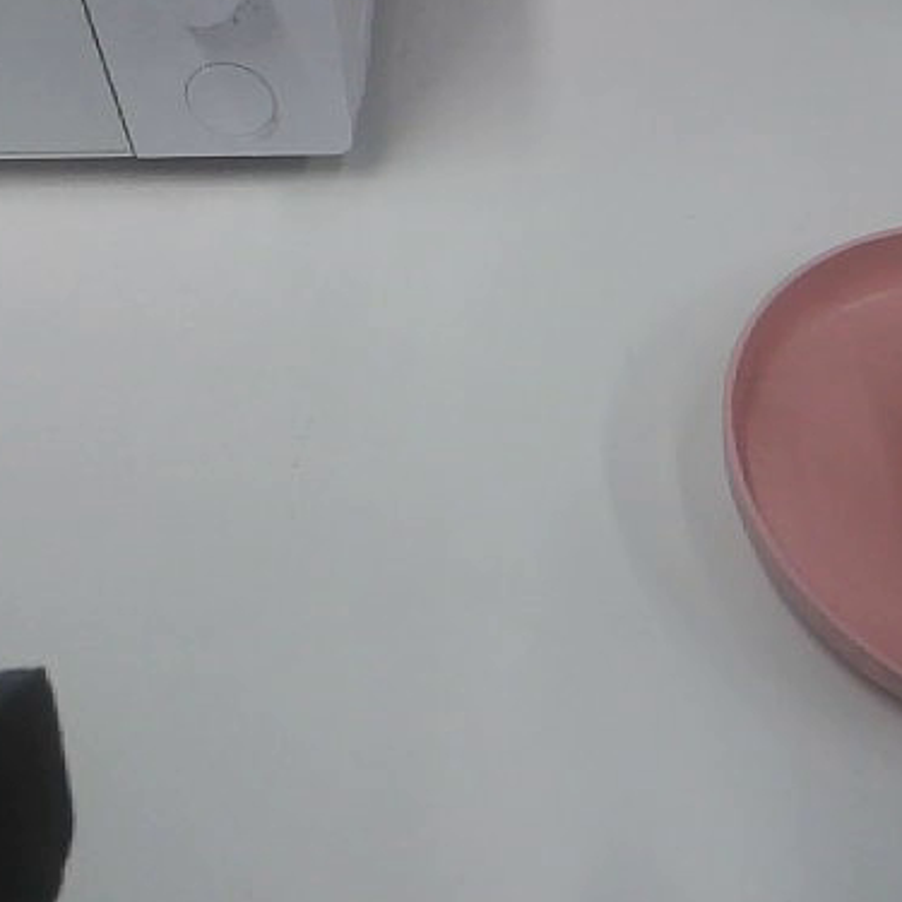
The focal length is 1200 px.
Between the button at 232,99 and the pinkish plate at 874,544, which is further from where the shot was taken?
button
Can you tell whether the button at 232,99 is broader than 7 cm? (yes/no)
No
